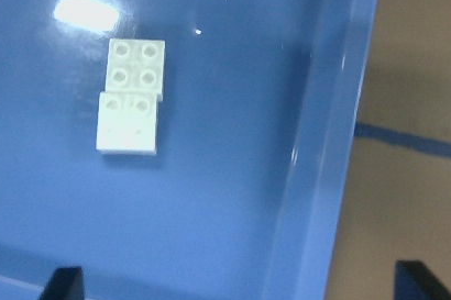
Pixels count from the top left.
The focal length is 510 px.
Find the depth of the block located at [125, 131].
Roughly 28 cm from the viewpoint.
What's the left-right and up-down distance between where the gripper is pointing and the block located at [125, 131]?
Adjust 5 cm left and 2 cm up.
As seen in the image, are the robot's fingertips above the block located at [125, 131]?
No.
